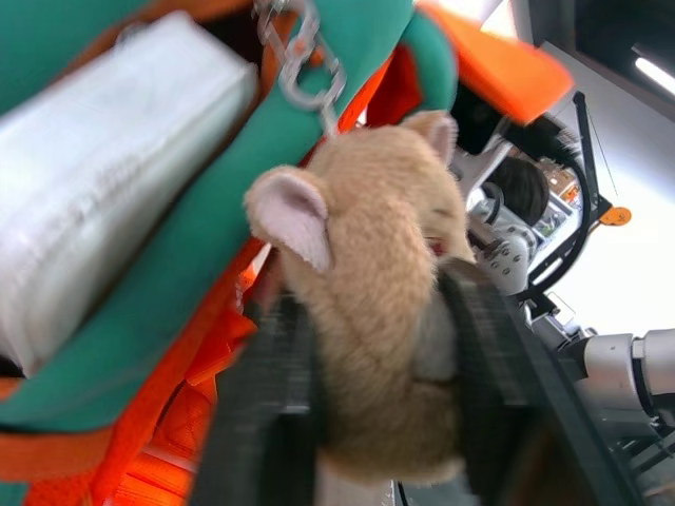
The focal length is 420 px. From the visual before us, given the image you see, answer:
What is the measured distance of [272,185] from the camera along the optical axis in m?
0.076

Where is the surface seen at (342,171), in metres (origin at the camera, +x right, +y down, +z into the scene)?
(0.001, -0.017, 0.084)

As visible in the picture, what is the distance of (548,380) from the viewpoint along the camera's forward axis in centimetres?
6.1

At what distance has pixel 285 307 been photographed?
7.5cm

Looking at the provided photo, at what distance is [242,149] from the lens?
0.301 feet

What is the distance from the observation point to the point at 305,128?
0.097m

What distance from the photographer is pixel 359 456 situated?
7.3 cm

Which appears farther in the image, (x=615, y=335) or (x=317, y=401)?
(x=615, y=335)

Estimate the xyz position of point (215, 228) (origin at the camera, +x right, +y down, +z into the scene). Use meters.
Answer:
(-0.026, -0.006, 0.087)

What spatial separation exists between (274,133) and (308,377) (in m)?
0.057

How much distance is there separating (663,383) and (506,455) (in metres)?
0.323

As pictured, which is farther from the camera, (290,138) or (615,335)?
(615,335)

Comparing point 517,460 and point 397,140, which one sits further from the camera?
point 397,140

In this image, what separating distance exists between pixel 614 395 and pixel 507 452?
0.321 meters

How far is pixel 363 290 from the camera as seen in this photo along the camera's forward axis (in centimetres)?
7.2

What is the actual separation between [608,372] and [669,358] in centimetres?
4.0

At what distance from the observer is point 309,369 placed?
63 mm
